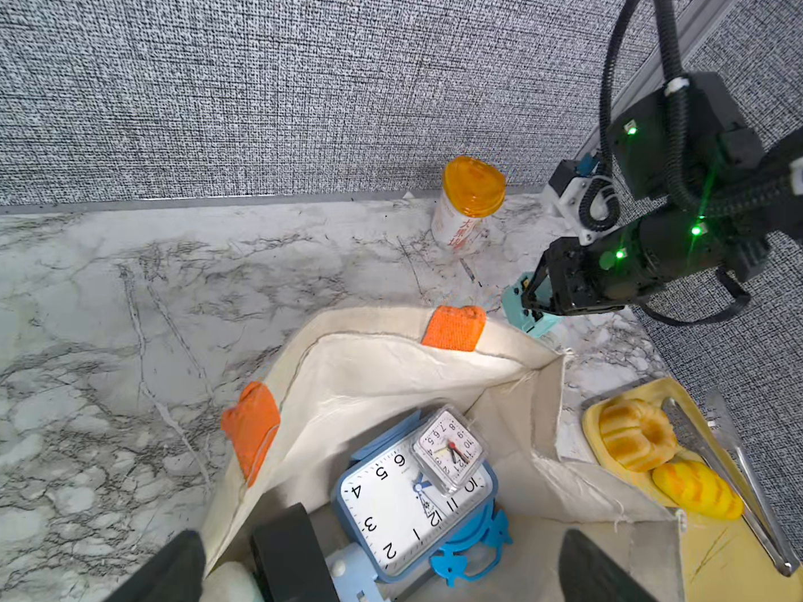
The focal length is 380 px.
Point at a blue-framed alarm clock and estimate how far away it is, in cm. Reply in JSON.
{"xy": [420, 485], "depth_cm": 36.1}
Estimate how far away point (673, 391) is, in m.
0.591
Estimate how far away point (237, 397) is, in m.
0.424
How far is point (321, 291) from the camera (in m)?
0.514
